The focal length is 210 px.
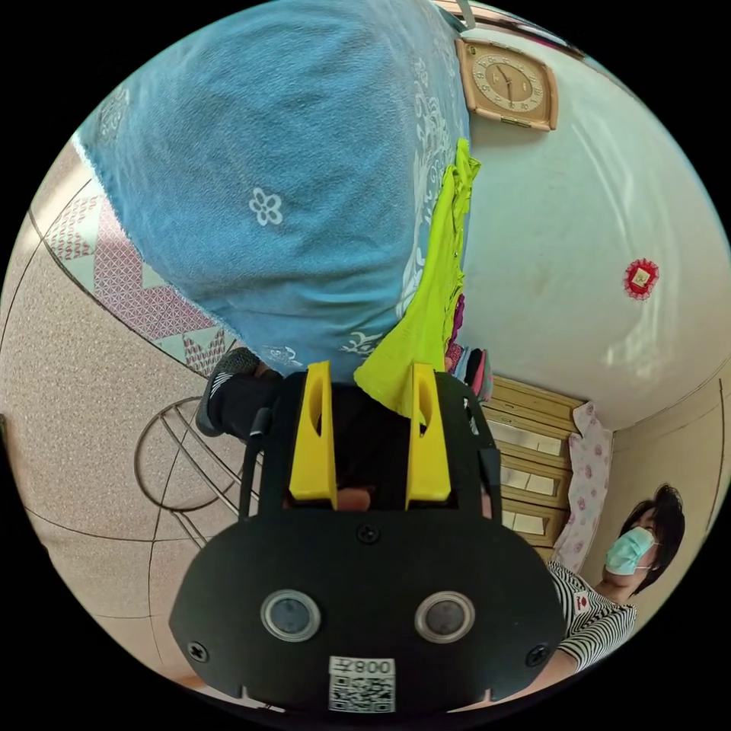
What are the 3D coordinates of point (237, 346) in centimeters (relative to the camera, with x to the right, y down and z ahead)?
(-67.9, -12.2, 100.4)

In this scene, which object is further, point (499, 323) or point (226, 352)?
point (499, 323)

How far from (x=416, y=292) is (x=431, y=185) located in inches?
8.32

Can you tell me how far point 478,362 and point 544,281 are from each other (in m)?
1.297

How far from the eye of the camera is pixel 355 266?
0.672 feet

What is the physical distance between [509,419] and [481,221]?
275.7cm

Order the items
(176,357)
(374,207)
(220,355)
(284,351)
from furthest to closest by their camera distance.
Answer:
(220,355) > (176,357) > (284,351) > (374,207)

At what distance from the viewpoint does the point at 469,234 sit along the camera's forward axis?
148.6cm

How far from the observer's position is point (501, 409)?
289.6cm

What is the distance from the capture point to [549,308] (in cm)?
170.5

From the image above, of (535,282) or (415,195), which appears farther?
(535,282)

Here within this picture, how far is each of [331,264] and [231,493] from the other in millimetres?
1650

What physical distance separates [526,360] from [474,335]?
0.918 m

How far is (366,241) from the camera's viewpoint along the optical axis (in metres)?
0.186

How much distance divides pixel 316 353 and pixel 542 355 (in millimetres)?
3143

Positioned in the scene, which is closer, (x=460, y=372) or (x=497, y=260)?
(x=497, y=260)

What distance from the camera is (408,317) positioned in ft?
0.971

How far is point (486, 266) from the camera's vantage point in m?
1.713

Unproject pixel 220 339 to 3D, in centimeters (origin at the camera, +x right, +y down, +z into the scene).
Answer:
(-72.1, -15.1, 90.2)

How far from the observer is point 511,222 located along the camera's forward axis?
1221 mm

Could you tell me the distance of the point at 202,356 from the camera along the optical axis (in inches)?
33.07

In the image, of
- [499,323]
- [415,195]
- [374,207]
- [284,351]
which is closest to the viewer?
[374,207]

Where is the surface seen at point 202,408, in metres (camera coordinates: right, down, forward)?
(-0.676, 0.160, 0.719)
